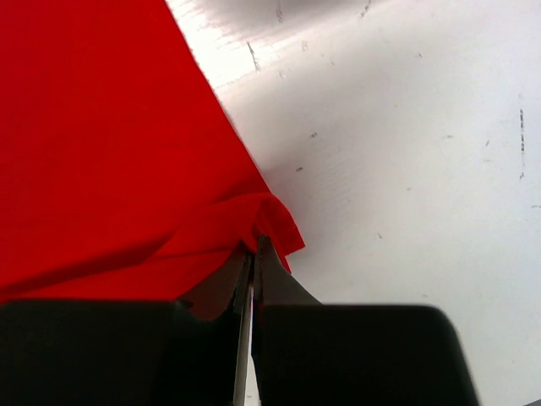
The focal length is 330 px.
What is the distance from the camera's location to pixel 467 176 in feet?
0.71

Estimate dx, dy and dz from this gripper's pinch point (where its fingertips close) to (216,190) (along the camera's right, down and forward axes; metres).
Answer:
(-0.026, -0.027, 0.052)

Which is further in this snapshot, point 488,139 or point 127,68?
point 488,139

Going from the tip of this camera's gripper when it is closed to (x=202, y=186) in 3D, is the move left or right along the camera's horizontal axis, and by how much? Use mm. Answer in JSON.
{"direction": "left", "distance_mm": 35}

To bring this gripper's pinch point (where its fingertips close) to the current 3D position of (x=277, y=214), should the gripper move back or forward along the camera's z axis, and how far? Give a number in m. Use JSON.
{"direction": "forward", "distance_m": 0.060}

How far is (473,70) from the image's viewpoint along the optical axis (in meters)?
0.19

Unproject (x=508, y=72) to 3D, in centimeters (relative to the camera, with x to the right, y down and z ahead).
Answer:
(14.1, -8.0, 19.3)

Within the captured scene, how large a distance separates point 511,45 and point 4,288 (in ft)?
1.13

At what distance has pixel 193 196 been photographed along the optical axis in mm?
202

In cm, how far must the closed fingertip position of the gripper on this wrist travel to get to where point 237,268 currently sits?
4.6

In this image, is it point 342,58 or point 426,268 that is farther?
point 426,268

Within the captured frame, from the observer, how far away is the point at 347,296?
0.24 metres

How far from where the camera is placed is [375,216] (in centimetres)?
22.0

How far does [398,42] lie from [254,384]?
0.19 m

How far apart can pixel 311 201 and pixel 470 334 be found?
18.1 cm

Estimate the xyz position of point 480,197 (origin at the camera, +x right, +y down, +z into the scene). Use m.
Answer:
(0.142, -0.007, 0.222)

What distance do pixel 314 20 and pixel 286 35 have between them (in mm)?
17

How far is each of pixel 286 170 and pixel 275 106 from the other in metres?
0.04

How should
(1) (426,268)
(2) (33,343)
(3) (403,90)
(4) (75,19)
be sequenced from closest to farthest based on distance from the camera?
(2) (33,343), (4) (75,19), (3) (403,90), (1) (426,268)

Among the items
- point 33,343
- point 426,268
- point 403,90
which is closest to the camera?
point 33,343

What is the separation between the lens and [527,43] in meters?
0.19

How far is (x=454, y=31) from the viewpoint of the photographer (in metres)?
0.18

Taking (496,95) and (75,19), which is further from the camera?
(496,95)

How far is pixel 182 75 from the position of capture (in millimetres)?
178

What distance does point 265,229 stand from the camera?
0.21 m

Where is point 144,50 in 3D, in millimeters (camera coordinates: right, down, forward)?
(-67, -83, 172)

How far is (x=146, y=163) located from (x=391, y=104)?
0.15m
